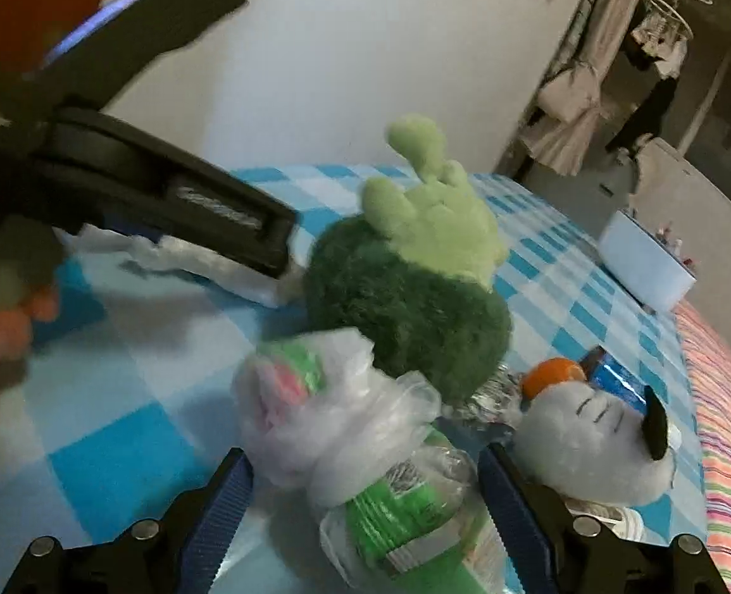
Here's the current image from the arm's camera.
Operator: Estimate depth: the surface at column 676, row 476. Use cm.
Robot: 23.8 centimetres.
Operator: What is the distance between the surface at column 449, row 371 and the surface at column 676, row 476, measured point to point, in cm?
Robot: 29.1 centimetres.
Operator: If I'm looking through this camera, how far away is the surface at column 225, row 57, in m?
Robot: 0.444 metres.
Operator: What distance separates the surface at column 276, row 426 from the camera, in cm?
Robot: 10.3 centimetres.
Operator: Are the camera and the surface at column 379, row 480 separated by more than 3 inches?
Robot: Yes.
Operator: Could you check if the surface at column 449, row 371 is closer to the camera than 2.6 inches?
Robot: No.
